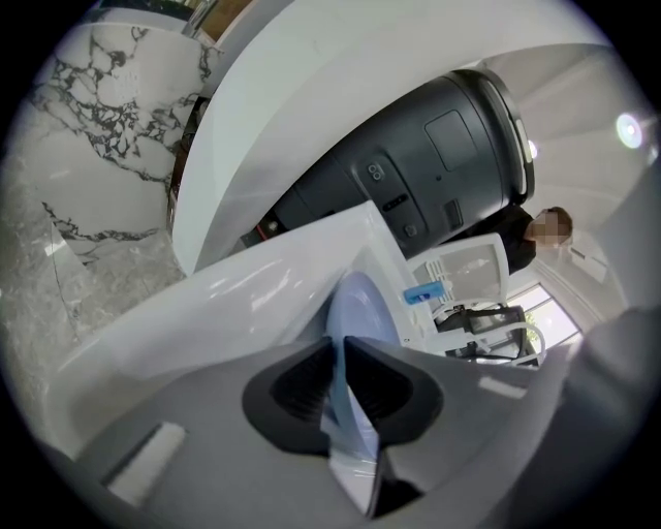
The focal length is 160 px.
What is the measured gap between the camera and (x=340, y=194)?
0.478 metres

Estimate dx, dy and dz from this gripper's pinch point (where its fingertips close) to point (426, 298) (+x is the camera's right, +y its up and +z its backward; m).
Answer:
(0.212, -0.030, -0.222)

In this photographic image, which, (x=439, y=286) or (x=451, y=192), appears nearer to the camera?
(x=439, y=286)

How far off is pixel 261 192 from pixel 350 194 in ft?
0.878

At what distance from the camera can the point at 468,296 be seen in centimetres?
71.0

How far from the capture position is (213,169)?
0.257 meters

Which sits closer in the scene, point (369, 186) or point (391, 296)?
point (391, 296)

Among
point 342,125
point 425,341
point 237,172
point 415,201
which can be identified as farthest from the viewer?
point 415,201

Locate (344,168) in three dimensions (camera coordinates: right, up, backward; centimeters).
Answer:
(3.4, 28.9, -43.3)

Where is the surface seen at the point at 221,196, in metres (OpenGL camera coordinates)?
(-0.242, 0.143, -0.278)

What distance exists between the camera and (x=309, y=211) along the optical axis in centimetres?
52.7

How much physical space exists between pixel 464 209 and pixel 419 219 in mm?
163

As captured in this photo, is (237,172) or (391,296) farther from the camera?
(391,296)

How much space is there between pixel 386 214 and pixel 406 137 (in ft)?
0.792

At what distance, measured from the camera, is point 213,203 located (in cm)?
29.5

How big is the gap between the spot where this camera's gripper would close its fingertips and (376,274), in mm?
224

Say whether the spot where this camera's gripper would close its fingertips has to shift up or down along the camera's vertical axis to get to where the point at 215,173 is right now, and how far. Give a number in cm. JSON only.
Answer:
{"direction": "up", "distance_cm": 24.7}

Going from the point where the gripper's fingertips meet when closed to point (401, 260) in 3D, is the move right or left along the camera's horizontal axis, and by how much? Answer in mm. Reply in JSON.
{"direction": "right", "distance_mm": 168}

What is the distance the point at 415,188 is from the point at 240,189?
18.94 inches

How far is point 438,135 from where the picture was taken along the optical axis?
310 millimetres

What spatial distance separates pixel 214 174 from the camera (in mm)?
261

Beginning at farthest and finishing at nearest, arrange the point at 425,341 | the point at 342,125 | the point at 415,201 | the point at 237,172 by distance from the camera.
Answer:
the point at 415,201
the point at 425,341
the point at 342,125
the point at 237,172

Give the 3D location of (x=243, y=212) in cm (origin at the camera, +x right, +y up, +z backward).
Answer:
(-26.2, 14.7, -40.2)

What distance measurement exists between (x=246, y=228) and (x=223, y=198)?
25.7cm

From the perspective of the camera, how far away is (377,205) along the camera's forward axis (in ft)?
1.559

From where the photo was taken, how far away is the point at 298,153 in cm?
31.8

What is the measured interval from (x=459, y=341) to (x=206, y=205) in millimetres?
757
